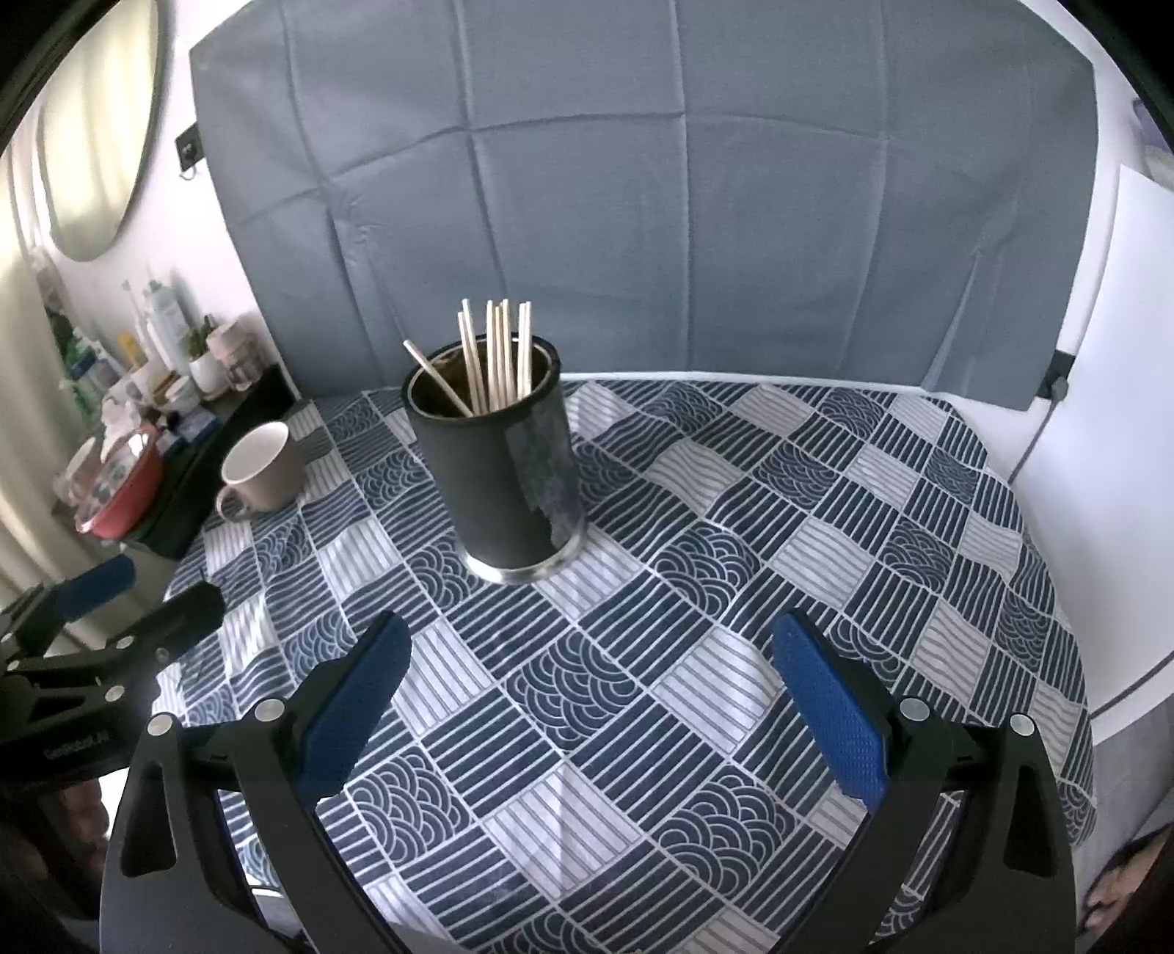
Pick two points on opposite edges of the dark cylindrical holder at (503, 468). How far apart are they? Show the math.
Actual span ~ 9.7 cm
Opposite edges: (436, 485), (572, 448)
Span in pixels = sqrt((572 - 436)**2 + (485 - 448)**2) = 141 px
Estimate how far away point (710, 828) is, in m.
0.22
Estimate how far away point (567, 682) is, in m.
0.30
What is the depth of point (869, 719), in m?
0.06
